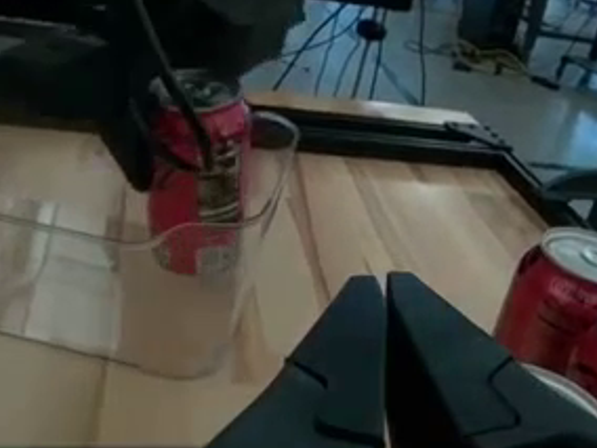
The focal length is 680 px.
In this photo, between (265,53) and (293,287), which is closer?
(265,53)

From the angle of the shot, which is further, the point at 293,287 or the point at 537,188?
the point at 537,188

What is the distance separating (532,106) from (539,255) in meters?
3.854

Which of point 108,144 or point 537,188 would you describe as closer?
point 108,144

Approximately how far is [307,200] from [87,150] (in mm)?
204

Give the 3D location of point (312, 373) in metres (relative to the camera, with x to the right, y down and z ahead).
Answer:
(0.001, 0.015, 0.072)

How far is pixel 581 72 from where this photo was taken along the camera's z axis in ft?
15.578

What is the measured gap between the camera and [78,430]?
1.132 feet

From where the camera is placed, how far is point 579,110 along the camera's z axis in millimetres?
4042

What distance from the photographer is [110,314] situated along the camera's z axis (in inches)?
16.77

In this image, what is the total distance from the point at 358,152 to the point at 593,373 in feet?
1.511

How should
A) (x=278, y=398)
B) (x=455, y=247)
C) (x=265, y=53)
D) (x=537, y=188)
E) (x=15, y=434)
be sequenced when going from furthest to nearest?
(x=537, y=188) → (x=455, y=247) → (x=265, y=53) → (x=15, y=434) → (x=278, y=398)

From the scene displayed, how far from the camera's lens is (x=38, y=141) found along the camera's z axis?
0.614 m

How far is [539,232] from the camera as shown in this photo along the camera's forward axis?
0.625 metres

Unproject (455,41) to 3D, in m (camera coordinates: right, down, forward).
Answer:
(1.093, -1.278, 4.707)

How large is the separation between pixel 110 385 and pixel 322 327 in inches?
12.38

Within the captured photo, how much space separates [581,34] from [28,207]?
5049mm

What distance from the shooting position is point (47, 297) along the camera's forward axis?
429 mm

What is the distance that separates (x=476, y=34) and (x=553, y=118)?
1.247 meters

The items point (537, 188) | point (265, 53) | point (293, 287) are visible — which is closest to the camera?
point (265, 53)

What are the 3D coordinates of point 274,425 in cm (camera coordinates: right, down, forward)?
(-0.2, 1.8, 6.2)

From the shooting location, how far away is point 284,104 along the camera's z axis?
2.575 feet

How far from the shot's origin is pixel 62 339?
39.9cm
